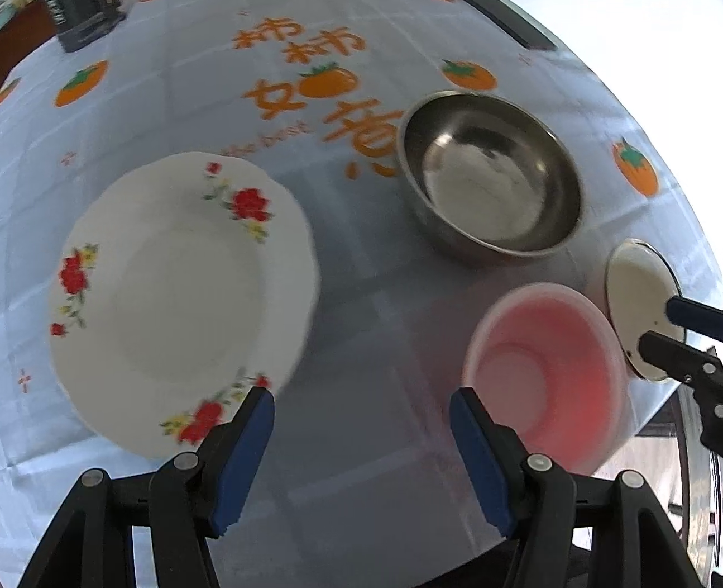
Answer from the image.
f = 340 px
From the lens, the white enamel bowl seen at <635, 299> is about 22.3 cm away.
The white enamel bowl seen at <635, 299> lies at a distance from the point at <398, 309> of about 20.9 cm.
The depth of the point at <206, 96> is 25.9 cm.
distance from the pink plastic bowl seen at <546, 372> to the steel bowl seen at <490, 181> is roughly 14.1 cm
